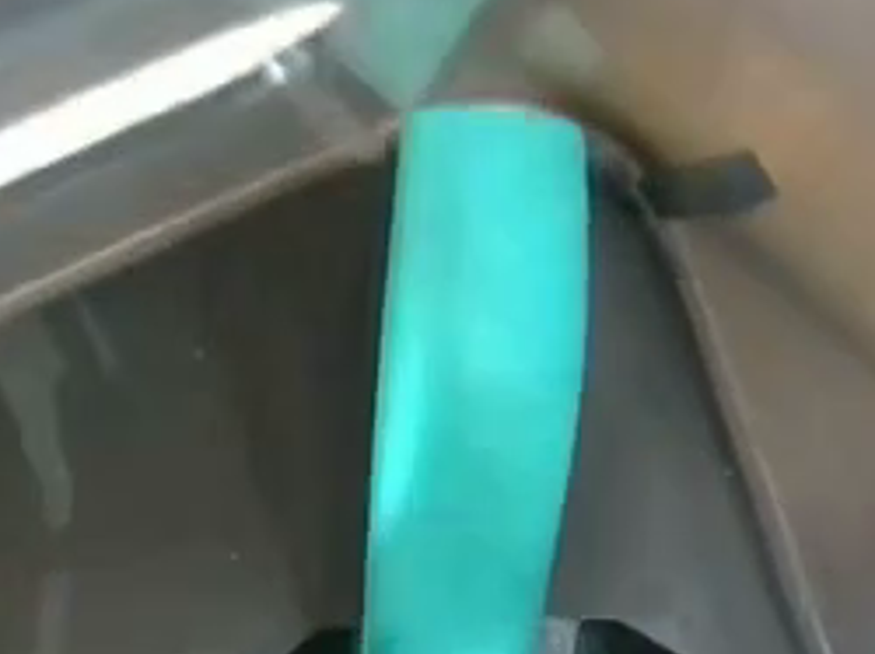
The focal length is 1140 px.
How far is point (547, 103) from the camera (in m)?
0.12
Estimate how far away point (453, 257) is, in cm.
10.3
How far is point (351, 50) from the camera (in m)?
0.11
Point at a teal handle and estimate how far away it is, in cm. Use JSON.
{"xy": [484, 320], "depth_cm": 10.3}
